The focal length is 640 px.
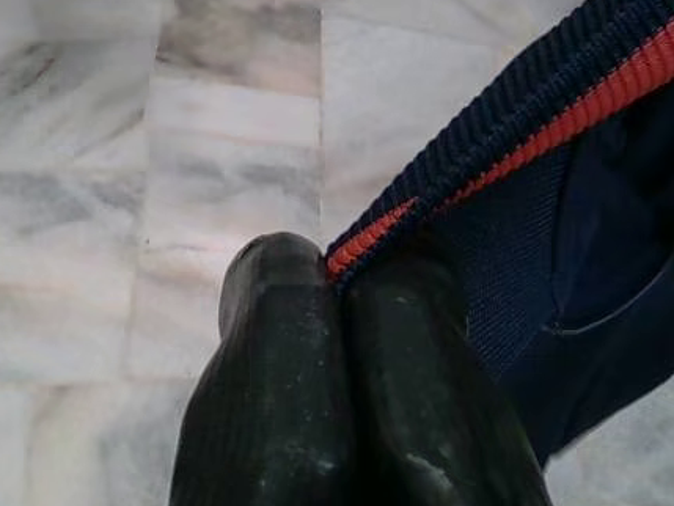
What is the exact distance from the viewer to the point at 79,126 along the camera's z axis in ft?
3.382

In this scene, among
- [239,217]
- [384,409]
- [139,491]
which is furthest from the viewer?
[239,217]

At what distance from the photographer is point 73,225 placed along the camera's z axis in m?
0.936

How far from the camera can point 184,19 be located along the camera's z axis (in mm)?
1172

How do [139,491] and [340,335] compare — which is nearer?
[340,335]

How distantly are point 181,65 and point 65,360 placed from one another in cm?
56.5

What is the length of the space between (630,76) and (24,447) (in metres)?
0.874

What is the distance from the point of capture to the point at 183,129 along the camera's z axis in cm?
103.8

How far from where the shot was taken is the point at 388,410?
62 mm

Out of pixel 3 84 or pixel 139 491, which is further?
pixel 3 84

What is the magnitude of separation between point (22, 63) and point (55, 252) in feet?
1.384

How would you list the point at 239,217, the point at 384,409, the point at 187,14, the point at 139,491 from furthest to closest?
1. the point at 187,14
2. the point at 239,217
3. the point at 139,491
4. the point at 384,409

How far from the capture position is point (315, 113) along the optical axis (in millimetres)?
1072

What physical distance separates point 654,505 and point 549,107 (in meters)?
0.879

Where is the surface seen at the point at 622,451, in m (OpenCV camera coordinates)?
(0.355, 0.247, 0.838)

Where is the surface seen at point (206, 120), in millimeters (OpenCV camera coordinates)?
(-220, -225, 1051)

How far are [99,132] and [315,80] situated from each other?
38.2cm

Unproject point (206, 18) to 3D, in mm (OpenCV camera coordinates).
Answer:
(-248, -450, 1178)

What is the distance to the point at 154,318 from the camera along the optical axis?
0.875m

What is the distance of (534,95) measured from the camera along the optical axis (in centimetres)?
6.8

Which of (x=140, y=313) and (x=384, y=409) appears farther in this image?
(x=140, y=313)

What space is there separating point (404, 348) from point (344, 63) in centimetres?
112.7

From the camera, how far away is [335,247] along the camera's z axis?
79mm
